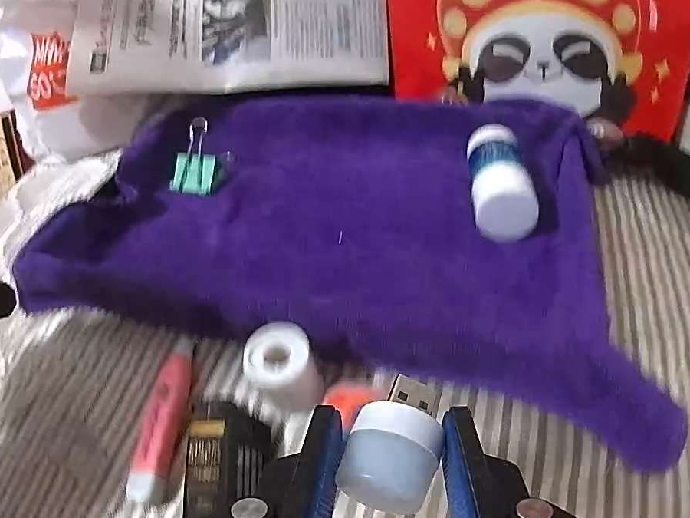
In a 1x2 grid whose cells are indexed by increasing x, which cell contains the black pen box at pixel (x=218, y=454), column 1 or column 0?
column 0
Is the black pen box at pixel (x=218, y=454)'s pixel x-coordinate greater than half the image width?
no
